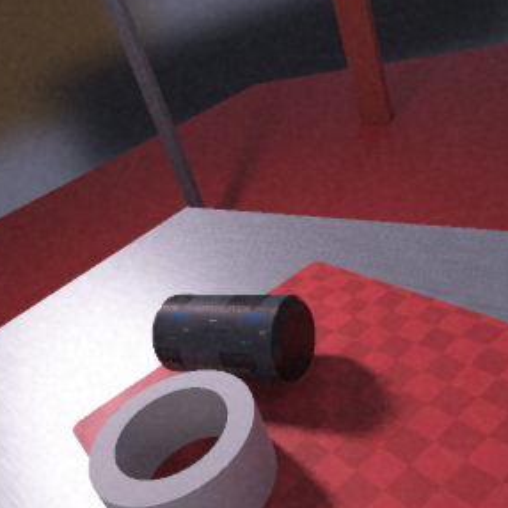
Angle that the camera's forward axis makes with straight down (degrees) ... 65
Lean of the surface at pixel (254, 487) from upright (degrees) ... 0
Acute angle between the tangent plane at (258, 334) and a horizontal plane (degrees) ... 47
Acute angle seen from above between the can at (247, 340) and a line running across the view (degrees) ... 27
